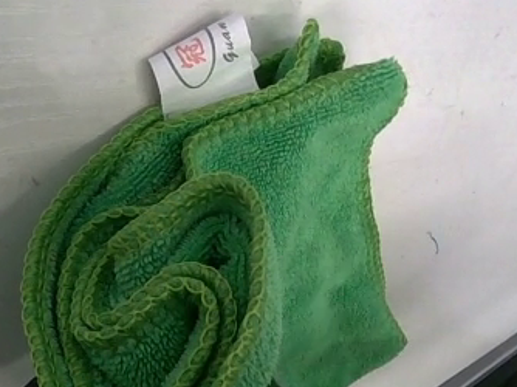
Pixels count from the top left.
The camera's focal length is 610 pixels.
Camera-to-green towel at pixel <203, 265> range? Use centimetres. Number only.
11.4

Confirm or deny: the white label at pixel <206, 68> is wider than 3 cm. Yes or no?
no

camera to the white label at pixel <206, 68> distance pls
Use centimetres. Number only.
13.9

